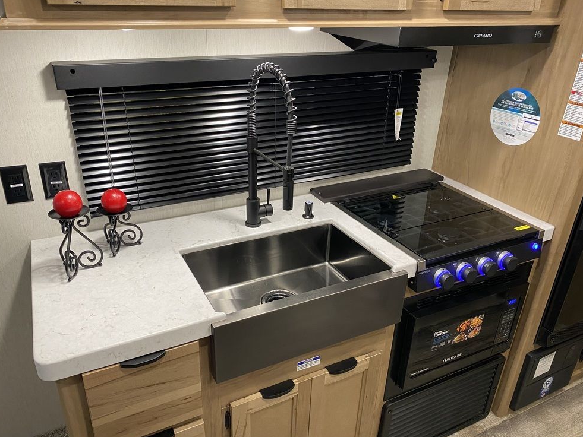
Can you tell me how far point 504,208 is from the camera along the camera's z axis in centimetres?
200

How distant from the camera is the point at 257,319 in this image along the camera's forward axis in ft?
4.27

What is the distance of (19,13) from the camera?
1018mm

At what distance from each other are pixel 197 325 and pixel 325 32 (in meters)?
1.20

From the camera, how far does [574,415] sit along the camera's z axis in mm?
2258

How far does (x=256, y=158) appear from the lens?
5.51 ft

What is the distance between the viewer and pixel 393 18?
145 cm

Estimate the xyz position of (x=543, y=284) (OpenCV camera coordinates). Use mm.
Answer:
(1041, 271, 1925)

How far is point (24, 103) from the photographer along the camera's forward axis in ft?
4.75

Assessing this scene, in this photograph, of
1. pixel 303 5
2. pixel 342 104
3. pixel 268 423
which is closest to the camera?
pixel 303 5

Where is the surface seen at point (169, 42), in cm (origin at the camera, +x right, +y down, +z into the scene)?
(-42, -60, 156)

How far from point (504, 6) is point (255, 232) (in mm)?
1167

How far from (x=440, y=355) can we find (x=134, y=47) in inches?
62.3

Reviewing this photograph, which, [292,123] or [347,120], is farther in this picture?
[347,120]

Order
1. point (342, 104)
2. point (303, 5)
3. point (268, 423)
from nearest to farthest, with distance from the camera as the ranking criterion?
point (303, 5), point (268, 423), point (342, 104)

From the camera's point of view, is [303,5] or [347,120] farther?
[347,120]

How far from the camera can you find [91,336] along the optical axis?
1172 mm

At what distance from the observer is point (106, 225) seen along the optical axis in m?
1.51

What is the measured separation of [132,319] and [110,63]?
2.64 ft

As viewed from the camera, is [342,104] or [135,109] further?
[342,104]

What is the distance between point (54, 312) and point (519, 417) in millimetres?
2112

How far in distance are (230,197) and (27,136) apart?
752mm

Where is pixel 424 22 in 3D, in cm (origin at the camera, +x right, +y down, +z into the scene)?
(43, -63, 149)
